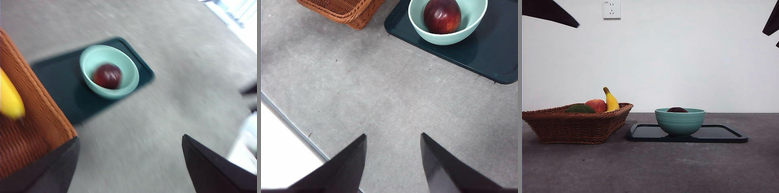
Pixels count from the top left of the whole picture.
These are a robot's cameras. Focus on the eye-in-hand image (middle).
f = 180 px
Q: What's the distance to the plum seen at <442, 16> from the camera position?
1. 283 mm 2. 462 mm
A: 1
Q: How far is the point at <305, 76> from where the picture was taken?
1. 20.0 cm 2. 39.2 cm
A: 2
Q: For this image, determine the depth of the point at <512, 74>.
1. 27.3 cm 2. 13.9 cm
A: 1
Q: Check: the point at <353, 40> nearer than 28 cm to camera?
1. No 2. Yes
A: 1
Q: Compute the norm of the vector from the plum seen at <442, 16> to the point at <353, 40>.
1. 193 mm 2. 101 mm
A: 1
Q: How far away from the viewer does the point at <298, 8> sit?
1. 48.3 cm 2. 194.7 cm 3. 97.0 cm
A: 1
